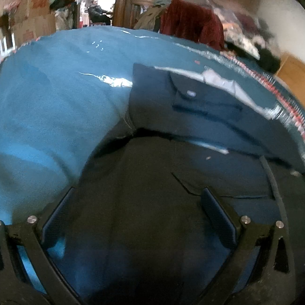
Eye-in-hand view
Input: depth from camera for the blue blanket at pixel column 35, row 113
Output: 12.9 centimetres
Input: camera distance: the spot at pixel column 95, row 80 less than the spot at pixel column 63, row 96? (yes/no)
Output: No
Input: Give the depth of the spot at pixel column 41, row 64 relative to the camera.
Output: 19.3 centimetres
